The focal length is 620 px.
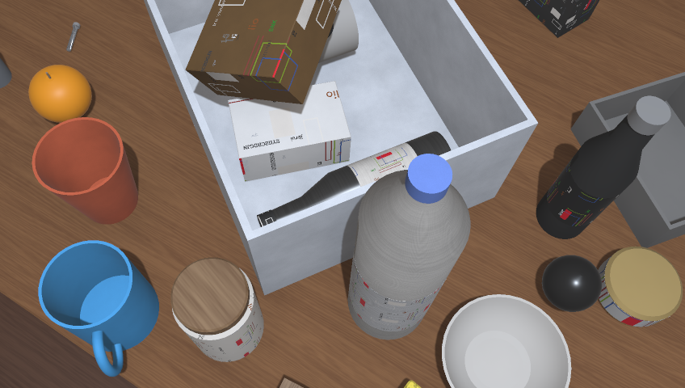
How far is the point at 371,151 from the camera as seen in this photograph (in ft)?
2.528

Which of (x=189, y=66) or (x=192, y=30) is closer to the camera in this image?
(x=189, y=66)

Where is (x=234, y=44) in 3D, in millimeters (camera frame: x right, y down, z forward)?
(-116, -160, 663)

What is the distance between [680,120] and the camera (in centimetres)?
80.2

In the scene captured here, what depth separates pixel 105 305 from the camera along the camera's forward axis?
677 millimetres

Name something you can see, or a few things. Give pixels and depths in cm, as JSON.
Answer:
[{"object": "bottle", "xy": [405, 246], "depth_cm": 45.0}, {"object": "mug", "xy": [94, 295], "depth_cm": 68.1}, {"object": "ball", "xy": [572, 283], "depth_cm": 64.6}, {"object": "cup", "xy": [85, 166], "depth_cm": 71.3}]

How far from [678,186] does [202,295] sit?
23.17 inches

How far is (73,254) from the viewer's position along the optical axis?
60.9 cm

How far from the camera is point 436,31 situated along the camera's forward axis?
0.712 metres

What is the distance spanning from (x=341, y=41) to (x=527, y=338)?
41.6 centimetres

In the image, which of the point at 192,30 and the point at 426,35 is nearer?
the point at 426,35

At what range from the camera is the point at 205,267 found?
56.4 centimetres

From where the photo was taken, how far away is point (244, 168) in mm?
717

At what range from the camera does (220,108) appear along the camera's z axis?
2.596 ft

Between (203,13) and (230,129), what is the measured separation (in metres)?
0.179

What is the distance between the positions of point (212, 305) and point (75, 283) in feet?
0.626

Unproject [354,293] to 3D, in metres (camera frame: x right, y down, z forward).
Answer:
(0.012, 0.098, 0.608)

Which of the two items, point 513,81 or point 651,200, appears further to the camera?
point 513,81
